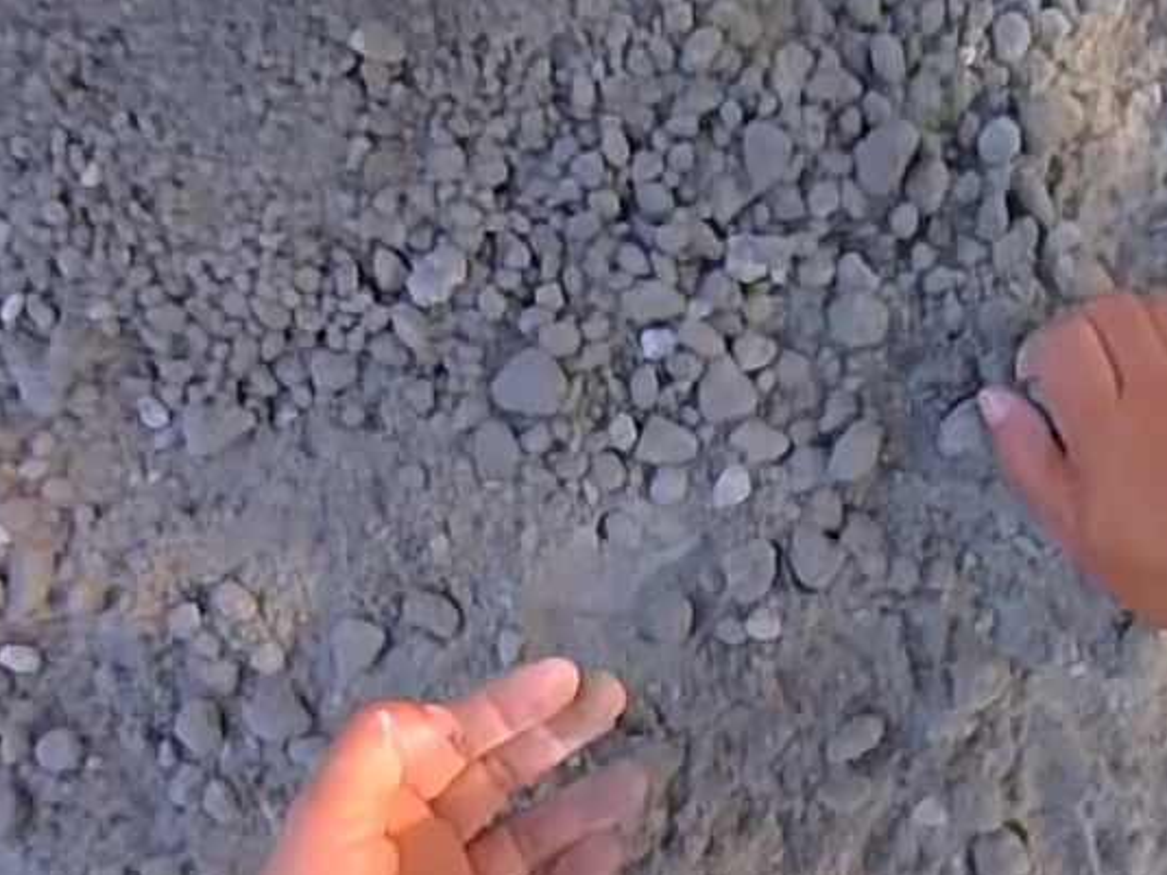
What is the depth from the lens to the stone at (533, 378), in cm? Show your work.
Opposite edges: (489, 385), (569, 385)
True size across the line of sight ≈ 3.0 cm
Size in pixels = 569 - 489 = 80 px
Focal length ≈ 1260 px
Distance = focal length * true size / size in pixels = 1260 * 3.0 / 80 = 47.2 cm
